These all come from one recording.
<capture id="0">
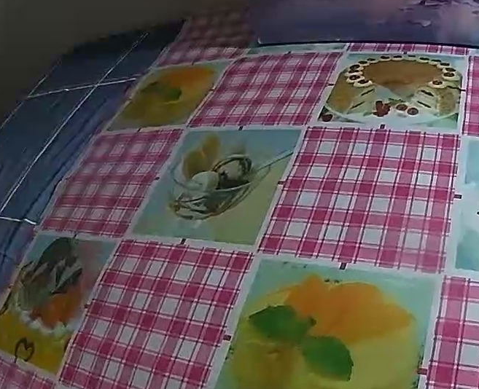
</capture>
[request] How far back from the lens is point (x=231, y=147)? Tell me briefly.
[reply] Close to 38.0 cm.
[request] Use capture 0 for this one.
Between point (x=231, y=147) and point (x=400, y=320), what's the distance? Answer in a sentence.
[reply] It comes to 21.1 cm.
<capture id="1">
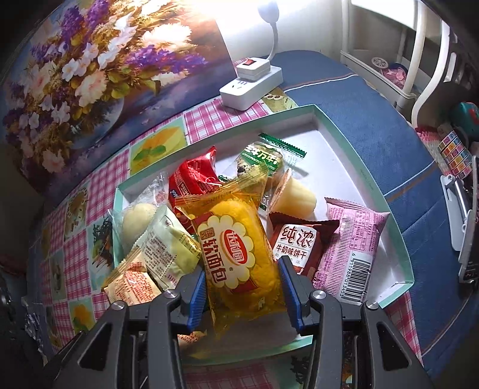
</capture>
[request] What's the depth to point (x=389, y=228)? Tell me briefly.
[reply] Estimated at 13.3 cm.
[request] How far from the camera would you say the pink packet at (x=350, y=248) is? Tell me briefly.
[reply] Close to 11.9 cm.
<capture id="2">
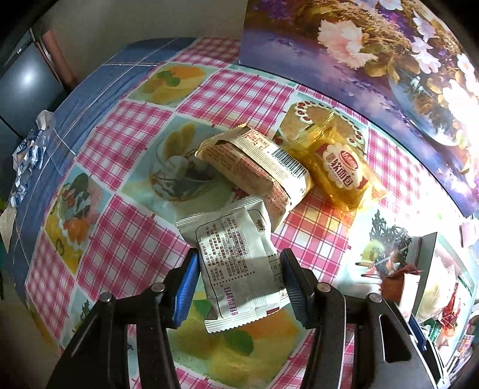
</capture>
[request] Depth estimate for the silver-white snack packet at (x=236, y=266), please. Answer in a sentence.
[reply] The camera is 10.5 cm from the silver-white snack packet at (x=236, y=266).
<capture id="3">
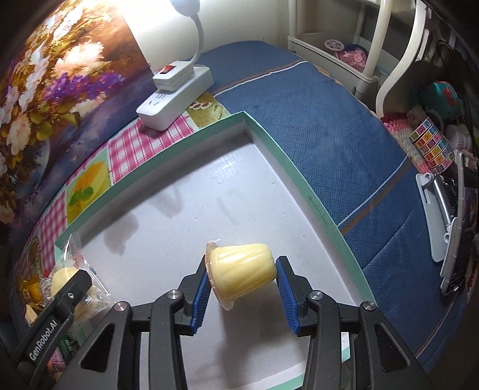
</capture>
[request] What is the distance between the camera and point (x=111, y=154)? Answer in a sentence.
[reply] It's about 20.5 cm away.
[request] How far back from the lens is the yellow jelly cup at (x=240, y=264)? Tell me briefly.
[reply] About 10.2 cm from the camera.
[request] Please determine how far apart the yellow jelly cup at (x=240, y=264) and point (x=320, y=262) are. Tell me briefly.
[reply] About 7.7 cm, straight-line.
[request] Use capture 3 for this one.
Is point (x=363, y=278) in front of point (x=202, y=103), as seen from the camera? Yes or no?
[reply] Yes
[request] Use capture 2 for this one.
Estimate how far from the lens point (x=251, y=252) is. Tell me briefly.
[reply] Roughly 10.8 cm.
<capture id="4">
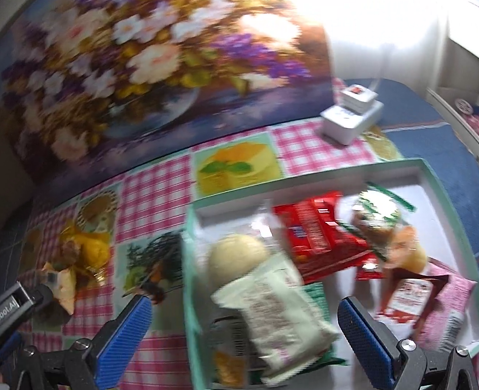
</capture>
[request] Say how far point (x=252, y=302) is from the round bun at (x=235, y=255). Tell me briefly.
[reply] Close to 4.4 cm.
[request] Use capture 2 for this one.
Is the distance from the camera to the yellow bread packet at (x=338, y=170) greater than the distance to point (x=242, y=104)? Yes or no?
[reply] No
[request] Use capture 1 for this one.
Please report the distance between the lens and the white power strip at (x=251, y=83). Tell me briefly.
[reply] Somewhere near 22.8 cm.
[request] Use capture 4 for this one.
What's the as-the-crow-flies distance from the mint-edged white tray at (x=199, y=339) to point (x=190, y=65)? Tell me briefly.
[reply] Around 32.0 cm.
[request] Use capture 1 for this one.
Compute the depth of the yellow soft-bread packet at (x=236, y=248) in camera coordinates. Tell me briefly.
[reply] Approximately 9.7 cm.
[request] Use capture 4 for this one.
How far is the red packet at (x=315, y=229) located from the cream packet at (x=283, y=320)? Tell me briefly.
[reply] Looks like 7.6 cm.
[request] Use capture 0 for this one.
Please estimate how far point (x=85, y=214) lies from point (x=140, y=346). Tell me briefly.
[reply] Just about 16.3 cm.
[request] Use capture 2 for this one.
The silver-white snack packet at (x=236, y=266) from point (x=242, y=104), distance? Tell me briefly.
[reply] About 19.5 cm apart.
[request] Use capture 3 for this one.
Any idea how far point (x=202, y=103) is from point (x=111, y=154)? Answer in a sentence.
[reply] They're about 14.8 cm apart.
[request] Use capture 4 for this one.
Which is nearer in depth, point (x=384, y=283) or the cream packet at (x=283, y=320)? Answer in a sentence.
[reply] The cream packet at (x=283, y=320) is closer.
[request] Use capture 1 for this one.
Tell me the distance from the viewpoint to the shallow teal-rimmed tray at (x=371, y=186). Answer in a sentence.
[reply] The depth is 14.7 cm.
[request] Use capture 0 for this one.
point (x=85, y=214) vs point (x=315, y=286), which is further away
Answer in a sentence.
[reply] Point (x=85, y=214) sits farther back.
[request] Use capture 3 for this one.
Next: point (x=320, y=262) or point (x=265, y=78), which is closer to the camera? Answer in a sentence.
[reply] I'd say point (x=320, y=262).
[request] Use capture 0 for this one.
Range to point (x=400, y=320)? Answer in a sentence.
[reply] The depth is 22.6 cm.
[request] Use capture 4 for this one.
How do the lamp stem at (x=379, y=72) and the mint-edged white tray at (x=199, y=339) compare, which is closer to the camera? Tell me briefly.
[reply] Going with the mint-edged white tray.
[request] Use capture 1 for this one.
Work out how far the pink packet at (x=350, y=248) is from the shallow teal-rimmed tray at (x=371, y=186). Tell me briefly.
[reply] Roughly 7.5 cm.
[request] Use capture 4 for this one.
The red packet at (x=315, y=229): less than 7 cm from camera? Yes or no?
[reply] No
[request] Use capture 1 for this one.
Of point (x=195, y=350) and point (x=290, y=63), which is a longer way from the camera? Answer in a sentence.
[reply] It would be point (x=290, y=63).
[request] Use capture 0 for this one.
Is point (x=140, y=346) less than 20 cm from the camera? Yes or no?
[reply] No
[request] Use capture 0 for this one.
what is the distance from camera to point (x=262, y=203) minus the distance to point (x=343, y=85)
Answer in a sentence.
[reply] Depth difference is -6.6 cm.
